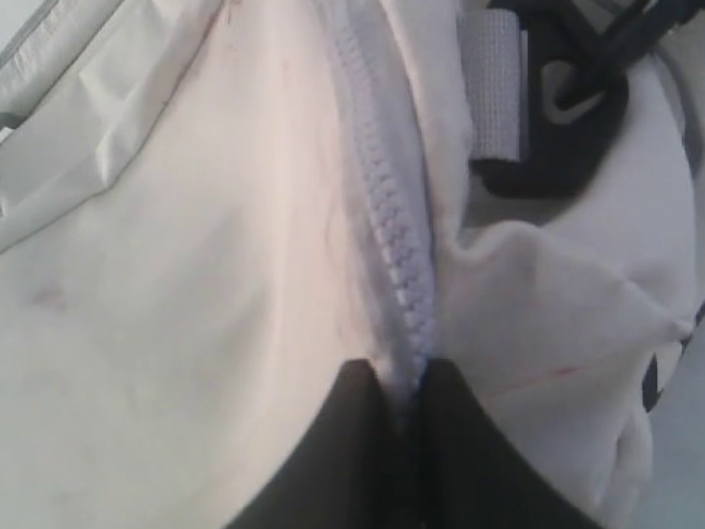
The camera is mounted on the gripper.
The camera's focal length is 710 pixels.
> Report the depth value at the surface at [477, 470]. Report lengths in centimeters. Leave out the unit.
8.3
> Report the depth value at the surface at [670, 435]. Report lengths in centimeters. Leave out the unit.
24.1
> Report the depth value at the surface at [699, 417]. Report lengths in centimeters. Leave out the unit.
23.6
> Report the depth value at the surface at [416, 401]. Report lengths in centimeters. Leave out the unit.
10.3
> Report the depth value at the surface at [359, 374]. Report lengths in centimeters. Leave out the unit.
11.1
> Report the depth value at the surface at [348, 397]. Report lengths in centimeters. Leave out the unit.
10.3
